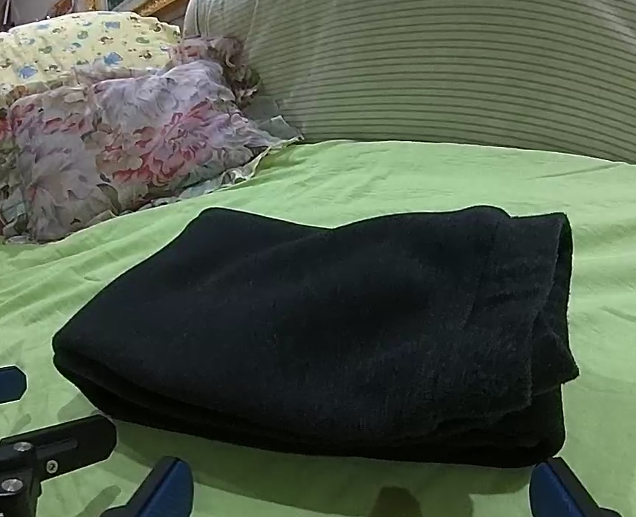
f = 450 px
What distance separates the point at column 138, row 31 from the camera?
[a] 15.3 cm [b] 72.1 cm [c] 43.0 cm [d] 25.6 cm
b
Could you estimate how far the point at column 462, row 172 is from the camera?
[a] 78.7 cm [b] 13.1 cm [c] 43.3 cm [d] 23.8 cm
c
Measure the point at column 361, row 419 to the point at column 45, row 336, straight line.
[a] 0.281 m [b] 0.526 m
a
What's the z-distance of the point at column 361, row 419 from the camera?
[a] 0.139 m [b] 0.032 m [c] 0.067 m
a
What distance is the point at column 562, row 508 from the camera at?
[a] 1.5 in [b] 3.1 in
b
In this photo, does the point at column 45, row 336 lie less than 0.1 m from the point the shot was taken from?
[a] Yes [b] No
b
